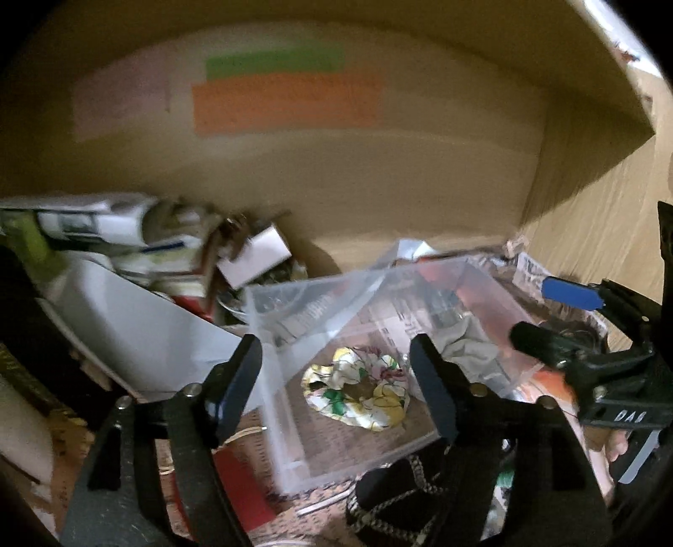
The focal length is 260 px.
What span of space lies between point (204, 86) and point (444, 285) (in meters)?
0.359

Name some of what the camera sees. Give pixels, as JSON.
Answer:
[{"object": "clear plastic bin", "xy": [290, 420]}]

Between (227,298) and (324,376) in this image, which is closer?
(324,376)

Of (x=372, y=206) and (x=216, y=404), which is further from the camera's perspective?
(x=372, y=206)

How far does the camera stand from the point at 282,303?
0.237m

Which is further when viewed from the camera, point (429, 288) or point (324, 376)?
point (429, 288)

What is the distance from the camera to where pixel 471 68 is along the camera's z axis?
22.1 cm

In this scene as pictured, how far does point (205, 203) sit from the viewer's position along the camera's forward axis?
268mm

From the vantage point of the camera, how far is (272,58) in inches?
7.47

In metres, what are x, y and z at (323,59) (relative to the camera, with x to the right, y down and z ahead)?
(-0.014, -0.220, 0.201)

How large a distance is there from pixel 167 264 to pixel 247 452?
170mm

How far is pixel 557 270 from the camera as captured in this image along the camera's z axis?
0.322m

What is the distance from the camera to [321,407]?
0.621 feet

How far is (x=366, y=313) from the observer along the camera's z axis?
29.8 centimetres

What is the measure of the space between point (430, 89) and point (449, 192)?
6.00 inches

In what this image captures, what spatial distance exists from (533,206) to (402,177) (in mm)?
277

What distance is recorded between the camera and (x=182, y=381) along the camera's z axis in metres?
0.192

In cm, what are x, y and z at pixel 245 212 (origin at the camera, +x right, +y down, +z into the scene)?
(-10.9, -7.1, 29.1)
